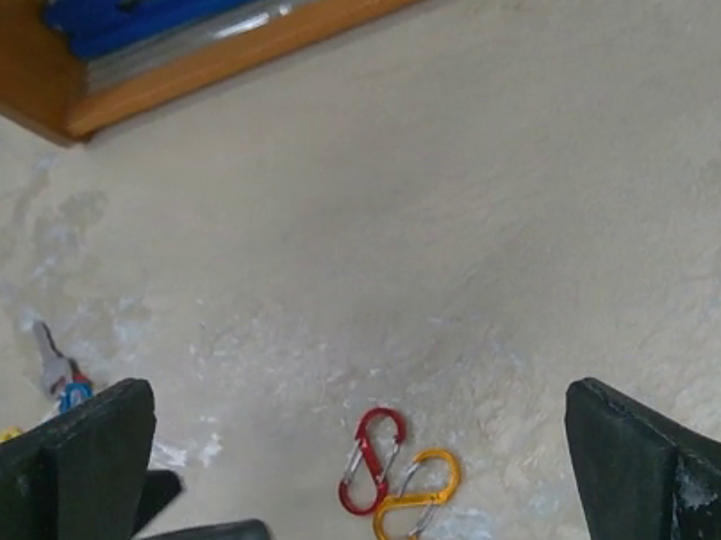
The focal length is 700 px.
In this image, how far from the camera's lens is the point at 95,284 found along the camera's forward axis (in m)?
0.410

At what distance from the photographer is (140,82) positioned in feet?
1.318

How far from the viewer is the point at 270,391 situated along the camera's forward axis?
1.153ft

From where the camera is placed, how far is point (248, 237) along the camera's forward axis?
14.89 inches

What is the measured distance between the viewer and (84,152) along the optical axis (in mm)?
438

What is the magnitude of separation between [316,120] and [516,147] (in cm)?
10.9

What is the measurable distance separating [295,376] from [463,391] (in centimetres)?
8.6

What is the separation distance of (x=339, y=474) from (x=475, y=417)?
0.232ft

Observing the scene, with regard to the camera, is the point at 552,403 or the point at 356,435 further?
the point at 356,435

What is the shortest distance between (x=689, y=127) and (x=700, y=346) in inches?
3.80

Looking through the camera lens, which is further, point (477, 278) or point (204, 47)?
point (204, 47)

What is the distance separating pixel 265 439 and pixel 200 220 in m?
0.128

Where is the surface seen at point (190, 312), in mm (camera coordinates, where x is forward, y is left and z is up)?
(381, 93, -24)

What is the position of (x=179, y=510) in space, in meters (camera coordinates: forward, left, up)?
(0.354, 0.094, -0.124)

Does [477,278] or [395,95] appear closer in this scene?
[477,278]

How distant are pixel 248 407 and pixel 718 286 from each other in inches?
8.83

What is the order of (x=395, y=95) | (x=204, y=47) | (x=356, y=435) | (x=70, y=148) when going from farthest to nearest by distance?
1. (x=70, y=148)
2. (x=204, y=47)
3. (x=395, y=95)
4. (x=356, y=435)

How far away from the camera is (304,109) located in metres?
0.385

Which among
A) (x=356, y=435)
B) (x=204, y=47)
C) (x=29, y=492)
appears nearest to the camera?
(x=29, y=492)

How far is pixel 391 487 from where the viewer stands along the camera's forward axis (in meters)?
0.316

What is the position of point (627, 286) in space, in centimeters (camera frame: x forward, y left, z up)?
(30.1, -11.5, -0.7)

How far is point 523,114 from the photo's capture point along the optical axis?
0.337 m

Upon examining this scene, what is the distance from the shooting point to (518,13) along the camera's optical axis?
352mm
